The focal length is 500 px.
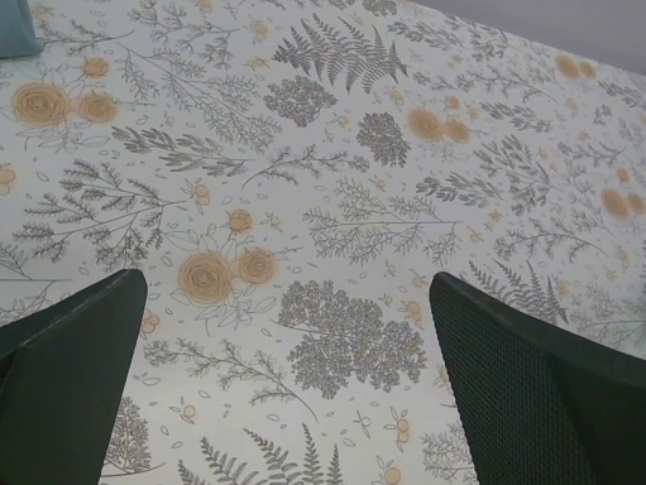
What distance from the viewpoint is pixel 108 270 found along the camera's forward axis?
334 mm

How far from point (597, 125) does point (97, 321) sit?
2.262 feet

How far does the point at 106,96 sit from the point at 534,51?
541 millimetres

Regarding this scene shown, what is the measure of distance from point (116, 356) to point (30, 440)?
4.2 centimetres

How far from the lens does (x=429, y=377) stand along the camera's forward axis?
1.347 ft

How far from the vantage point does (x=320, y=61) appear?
48.9 centimetres

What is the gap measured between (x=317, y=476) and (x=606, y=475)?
0.306m

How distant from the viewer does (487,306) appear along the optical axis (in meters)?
0.115

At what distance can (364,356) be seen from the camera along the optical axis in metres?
0.393

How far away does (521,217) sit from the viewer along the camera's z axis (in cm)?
52.6

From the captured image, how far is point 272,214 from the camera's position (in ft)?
1.327

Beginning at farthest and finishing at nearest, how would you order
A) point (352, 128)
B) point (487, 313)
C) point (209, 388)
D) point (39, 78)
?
point (352, 128)
point (39, 78)
point (209, 388)
point (487, 313)

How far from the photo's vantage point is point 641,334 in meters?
0.535

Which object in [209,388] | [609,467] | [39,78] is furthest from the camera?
[39,78]

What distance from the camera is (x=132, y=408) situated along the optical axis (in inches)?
12.24

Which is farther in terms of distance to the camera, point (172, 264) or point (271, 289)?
point (271, 289)

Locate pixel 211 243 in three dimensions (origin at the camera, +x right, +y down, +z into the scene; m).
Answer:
(-0.085, 0.000, 0.373)

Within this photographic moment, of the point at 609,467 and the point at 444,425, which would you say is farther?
the point at 444,425

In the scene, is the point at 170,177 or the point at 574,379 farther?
the point at 170,177

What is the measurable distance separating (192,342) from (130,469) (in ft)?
0.281

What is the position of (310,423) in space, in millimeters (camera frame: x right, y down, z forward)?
(-9, 128, 356)

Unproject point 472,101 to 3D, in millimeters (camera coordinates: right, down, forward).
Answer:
(167, -159, 563)

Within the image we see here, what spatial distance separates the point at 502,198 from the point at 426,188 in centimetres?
9.5
